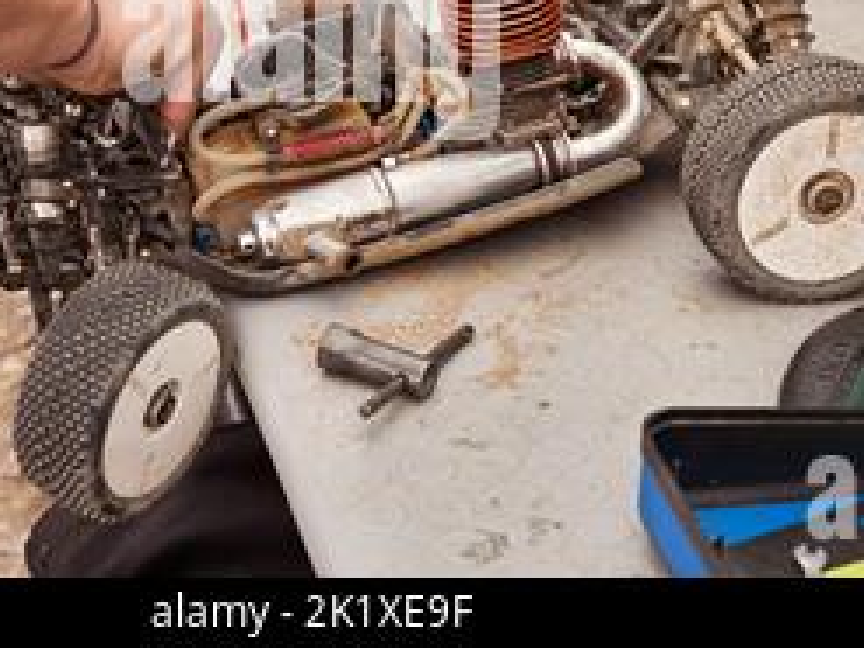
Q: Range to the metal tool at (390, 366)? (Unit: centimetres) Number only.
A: 115.9
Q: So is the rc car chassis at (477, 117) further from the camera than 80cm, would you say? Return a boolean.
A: True
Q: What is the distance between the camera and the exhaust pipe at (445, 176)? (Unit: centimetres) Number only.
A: 122.6
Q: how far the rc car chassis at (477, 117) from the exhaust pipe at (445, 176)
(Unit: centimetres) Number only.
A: 3.0
